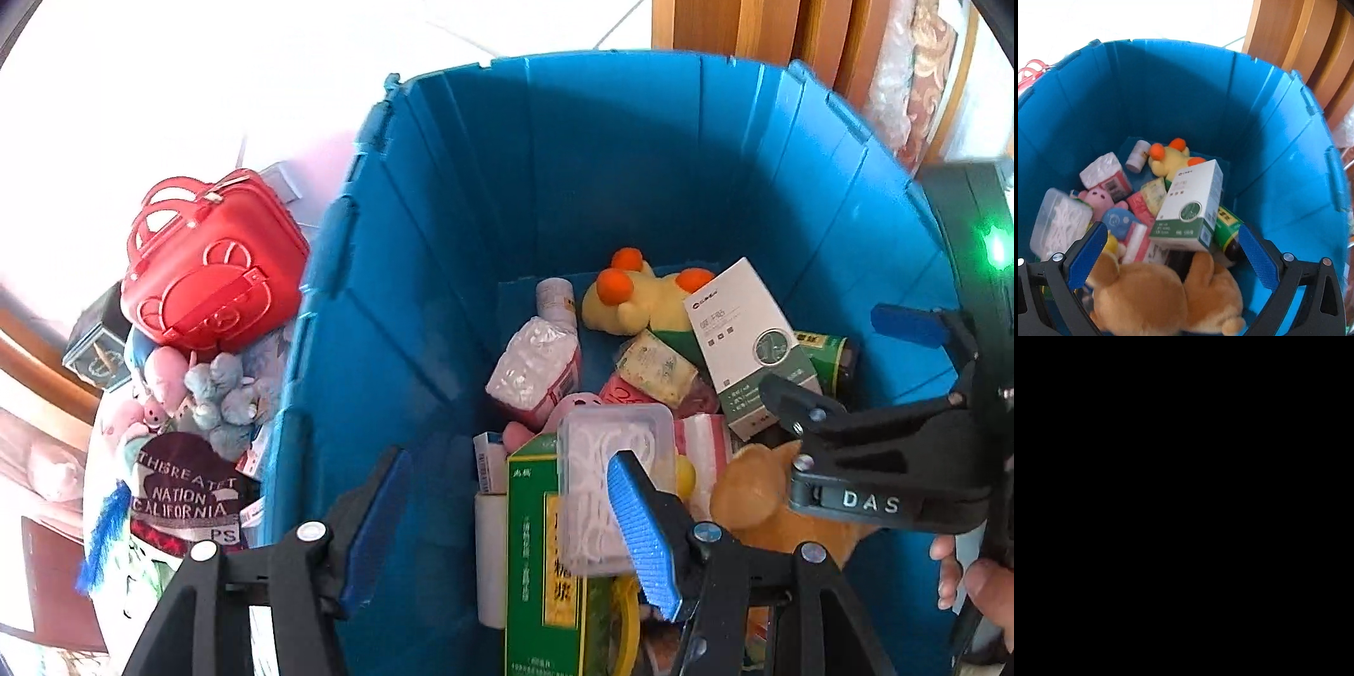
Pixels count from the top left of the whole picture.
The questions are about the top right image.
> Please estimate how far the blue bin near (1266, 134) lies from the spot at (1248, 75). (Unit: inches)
4.6
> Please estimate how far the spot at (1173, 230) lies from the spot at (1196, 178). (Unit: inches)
3.6
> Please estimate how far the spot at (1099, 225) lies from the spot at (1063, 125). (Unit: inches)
9.1
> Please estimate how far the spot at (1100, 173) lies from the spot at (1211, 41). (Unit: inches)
20.4
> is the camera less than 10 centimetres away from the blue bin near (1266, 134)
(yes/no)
No
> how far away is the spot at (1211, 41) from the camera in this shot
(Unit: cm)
40.1
